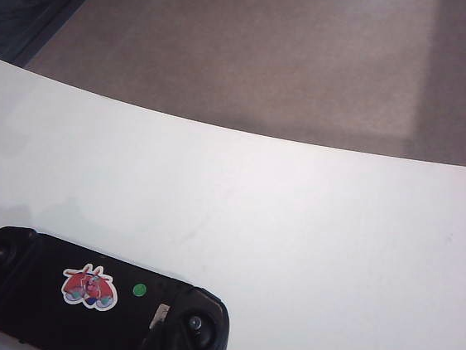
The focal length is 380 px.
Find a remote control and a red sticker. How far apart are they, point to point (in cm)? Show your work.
Remote control: pixel (77, 313), depth: about 26.7 cm
Red sticker: pixel (89, 288), depth: about 27.8 cm
Gap across the image: about 1.6 cm
Depth gap = 27.8 - 26.7 = 1.1 cm
Total distance = sqrt(gap across the image^2 + depth gap^2) = sqrt(1.6^2 + 1.1^2) = 1.9 cm
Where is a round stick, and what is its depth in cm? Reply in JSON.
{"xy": [194, 325], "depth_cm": 24.3}
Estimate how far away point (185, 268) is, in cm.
31.3
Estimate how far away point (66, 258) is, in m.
0.293
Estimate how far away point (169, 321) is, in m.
0.249
